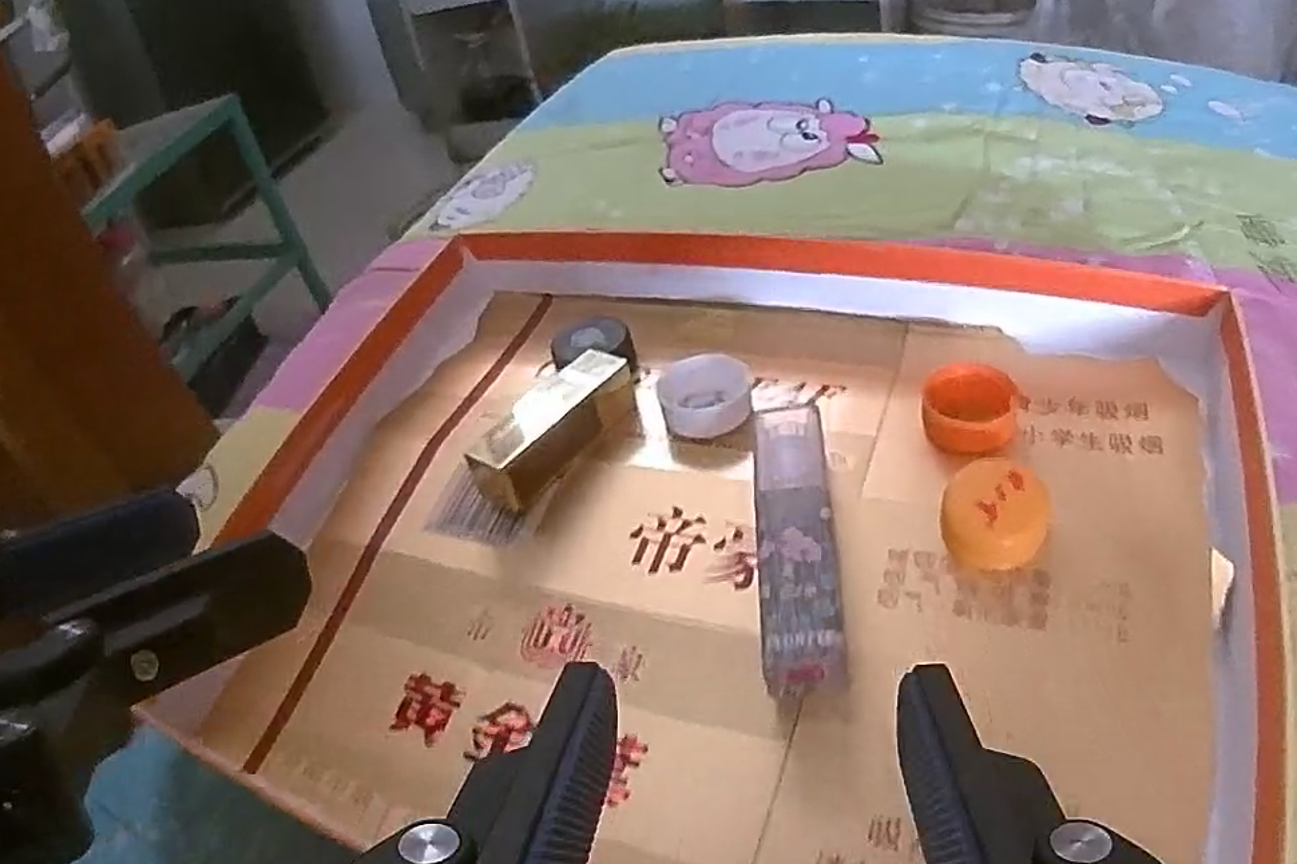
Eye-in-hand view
How far is the orange cap located at (996, 511) from me, looking through this camera? Use cm. Number only.
Answer: 21.0
Ignore everything else; how wide is the orange cap located at (996, 511)? Use cm. Number only.
Answer: 2.9
